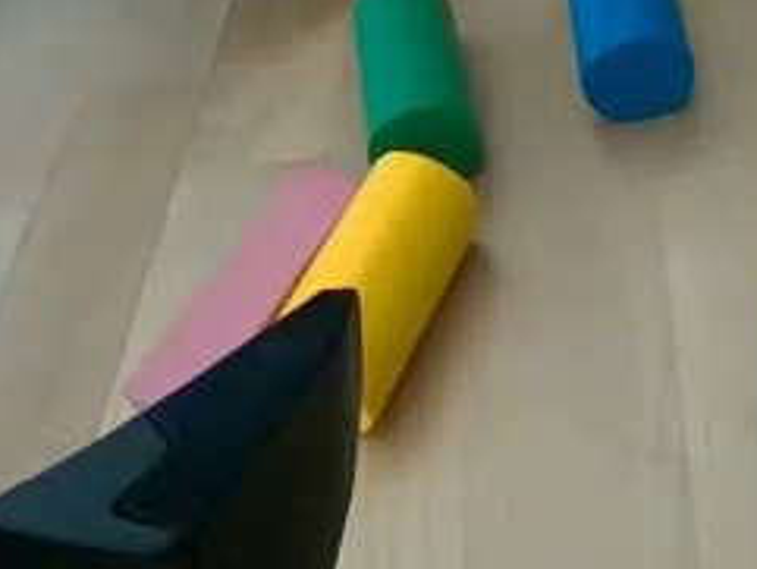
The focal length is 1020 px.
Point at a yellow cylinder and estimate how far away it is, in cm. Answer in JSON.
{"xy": [406, 234], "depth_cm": 23.5}
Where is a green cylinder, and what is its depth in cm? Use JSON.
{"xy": [416, 64], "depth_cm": 27.0}
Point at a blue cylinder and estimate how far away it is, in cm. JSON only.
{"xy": [629, 7], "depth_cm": 26.2}
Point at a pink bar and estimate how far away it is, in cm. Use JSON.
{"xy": [249, 290], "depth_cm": 24.9}
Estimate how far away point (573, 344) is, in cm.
23.4
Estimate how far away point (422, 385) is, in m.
0.24
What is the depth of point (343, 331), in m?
0.09
